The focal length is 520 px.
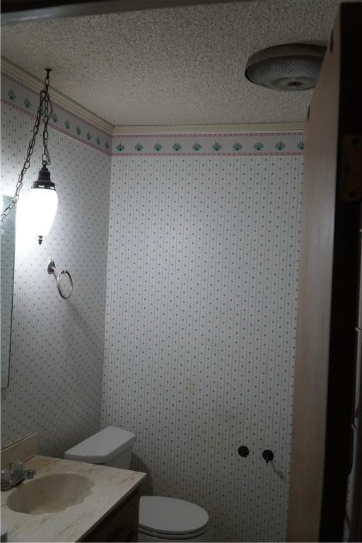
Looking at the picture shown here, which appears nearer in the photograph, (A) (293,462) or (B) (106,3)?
(B) (106,3)

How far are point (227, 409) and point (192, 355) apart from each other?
1.17ft

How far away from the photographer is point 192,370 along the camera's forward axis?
293 centimetres

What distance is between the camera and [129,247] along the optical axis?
304 centimetres

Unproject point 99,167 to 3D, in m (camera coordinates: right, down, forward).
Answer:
(-0.46, -0.58, 2.91)

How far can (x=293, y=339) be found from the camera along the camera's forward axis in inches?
110

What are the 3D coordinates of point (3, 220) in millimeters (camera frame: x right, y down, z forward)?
(-708, -205, 2068)

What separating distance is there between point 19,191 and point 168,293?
1103mm

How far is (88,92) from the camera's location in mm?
2389

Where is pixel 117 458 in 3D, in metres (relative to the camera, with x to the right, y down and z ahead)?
(-0.32, 0.95, 2.63)

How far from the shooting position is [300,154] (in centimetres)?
279

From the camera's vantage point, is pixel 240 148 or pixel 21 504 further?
pixel 240 148

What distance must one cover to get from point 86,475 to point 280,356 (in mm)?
1193

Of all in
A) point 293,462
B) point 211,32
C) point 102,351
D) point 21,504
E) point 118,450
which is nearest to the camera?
point 293,462

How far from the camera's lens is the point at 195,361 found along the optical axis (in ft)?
9.61

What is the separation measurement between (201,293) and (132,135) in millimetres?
1008

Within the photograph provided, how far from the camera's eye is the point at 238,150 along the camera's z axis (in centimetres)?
287

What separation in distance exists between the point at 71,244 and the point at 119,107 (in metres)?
0.74

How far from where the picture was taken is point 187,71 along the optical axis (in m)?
2.05

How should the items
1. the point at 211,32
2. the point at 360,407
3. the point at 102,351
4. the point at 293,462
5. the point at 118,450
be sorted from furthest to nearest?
the point at 102,351, the point at 118,450, the point at 211,32, the point at 293,462, the point at 360,407

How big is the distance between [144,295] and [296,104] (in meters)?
1.33

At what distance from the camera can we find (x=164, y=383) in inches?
117

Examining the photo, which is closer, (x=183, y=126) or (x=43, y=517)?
(x=43, y=517)
